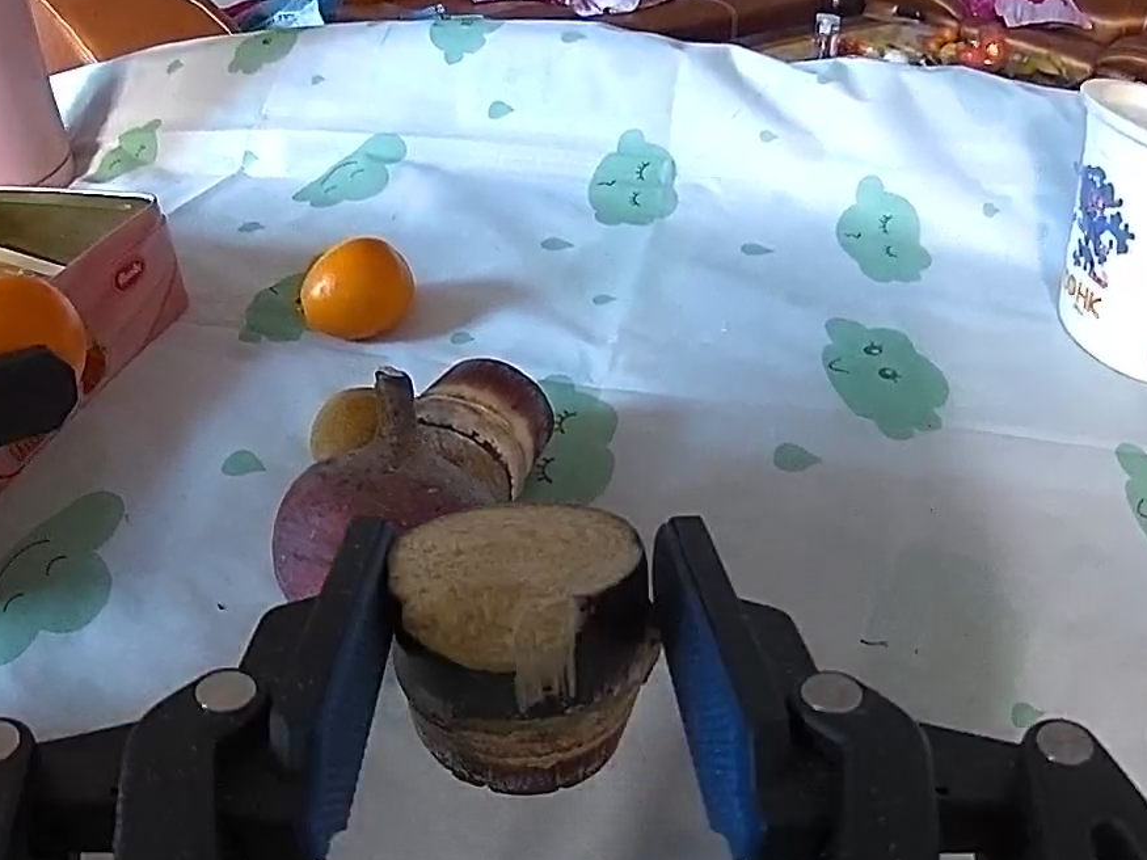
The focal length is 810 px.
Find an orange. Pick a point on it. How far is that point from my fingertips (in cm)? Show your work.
Where the fingertips would meet: at (528, 552), depth ~ 12.9 cm
Orange: at (354, 294), depth ~ 27.6 cm
Ahead = object depth - fingertip depth = 27.6 - 12.9 = 14.7 cm
Right of the fingertips ~ -5.9 cm
Down from the fingertips ~ -4.9 cm
Straight-line distance = sqrt(ahead**2 + right**2 + down**2) = sqrt(14.7**2 + (-5.9)**2 + (-4.9)**2) = 16.6 cm
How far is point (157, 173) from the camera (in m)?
0.441
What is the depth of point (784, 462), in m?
0.223
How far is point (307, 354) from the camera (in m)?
0.281
